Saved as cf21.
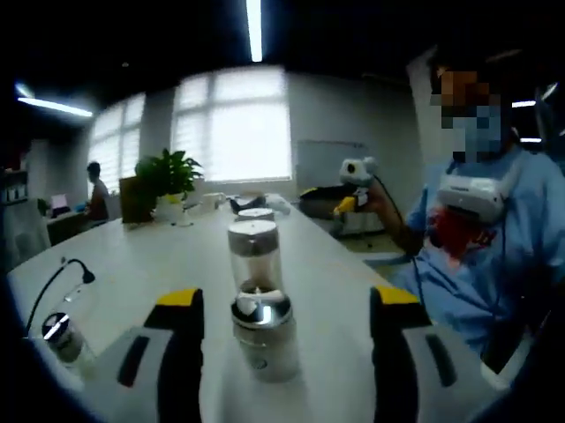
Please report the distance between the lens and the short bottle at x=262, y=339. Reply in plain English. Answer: Depth: 0.10 m.
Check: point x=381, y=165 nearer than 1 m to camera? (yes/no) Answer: No.
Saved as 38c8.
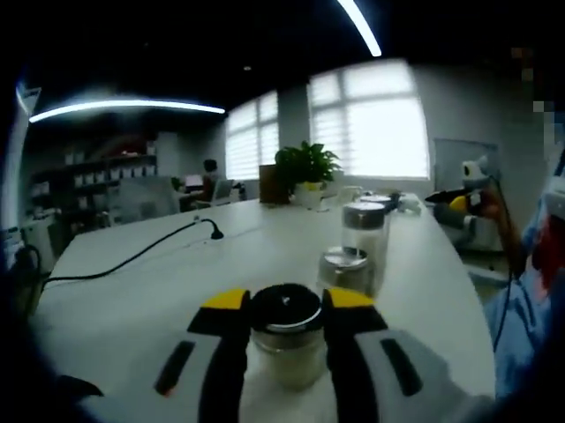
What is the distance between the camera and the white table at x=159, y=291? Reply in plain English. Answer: Roughly 0.22 m from the viewpoint.
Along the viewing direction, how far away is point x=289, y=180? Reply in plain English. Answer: I'd estimate 1.03 m.
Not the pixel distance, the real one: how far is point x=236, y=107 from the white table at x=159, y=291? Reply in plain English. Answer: 4.59 m or so.
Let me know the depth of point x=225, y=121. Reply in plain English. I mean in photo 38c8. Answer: Around 4.25 m.
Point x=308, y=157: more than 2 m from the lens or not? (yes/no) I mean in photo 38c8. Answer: No.
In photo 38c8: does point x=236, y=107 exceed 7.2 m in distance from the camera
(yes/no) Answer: No.
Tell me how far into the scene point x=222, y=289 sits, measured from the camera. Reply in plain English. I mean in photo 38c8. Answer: The depth is 0.25 m.
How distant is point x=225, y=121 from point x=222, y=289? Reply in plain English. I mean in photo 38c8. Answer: Estimated: 4.93 m.
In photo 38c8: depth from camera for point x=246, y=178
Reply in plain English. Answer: About 4.00 m from the camera.
